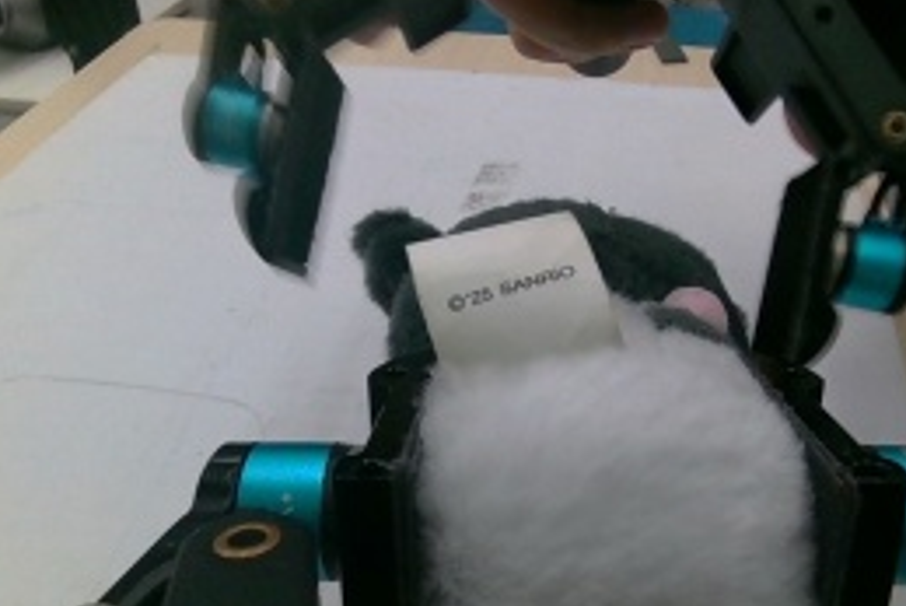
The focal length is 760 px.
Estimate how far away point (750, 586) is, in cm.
7.4
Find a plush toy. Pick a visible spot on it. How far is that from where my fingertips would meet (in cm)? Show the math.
Where the fingertips would meet: pixel (579, 424), depth ~ 11.4 cm
Plush toy: pixel (613, 502), depth ~ 7.4 cm
Ahead = object depth - fingertip depth = 7.4 - 11.4 = -4.0 cm
Right of the fingertips ~ 0.0 cm
Down from the fingertips ~ 0.5 cm
Straight-line distance = sqrt(ahead**2 + right**2 + down**2) = sqrt((-4.0)**2 + 0.0**2 + 0.5**2) = 4.0 cm
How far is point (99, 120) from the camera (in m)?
0.498
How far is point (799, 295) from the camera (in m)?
0.139
